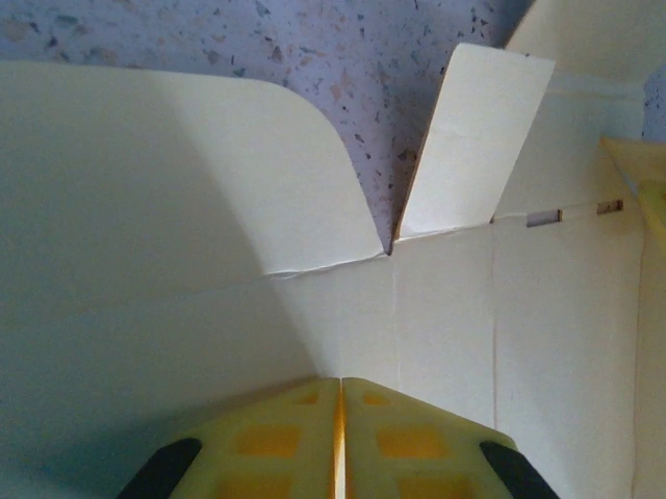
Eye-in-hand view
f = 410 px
Along the camera's viewing axis, the card located at (x=468, y=313) is 4.6 inches out.
Along the camera's viewing axis, the desk located at (x=261, y=43) is 3.1 inches out.
Along the camera's viewing axis, pixel (x=308, y=415) is 2.8 inches out.
